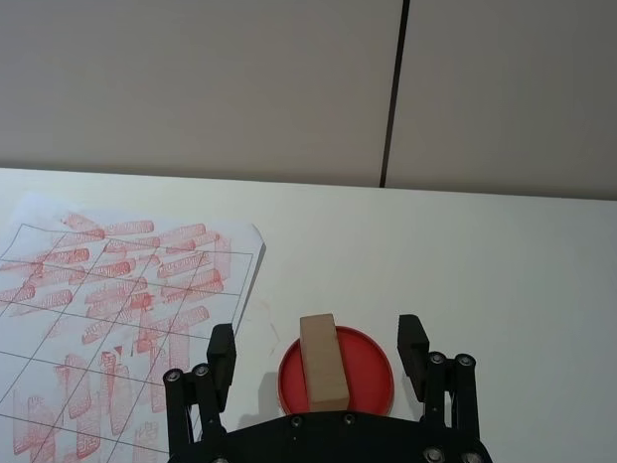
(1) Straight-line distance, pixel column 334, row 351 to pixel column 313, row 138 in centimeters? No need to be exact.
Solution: 18 centimeters.
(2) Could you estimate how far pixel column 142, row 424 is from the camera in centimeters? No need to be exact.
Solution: 22 centimeters.
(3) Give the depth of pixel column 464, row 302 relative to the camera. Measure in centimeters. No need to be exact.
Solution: 26 centimeters.
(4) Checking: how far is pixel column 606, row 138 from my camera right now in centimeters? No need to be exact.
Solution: 28 centimeters.
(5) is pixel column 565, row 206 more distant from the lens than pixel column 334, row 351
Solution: Yep.
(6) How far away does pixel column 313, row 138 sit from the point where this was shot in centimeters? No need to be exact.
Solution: 31 centimeters.
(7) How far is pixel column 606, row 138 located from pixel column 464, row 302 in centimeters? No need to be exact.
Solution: 16 centimeters.
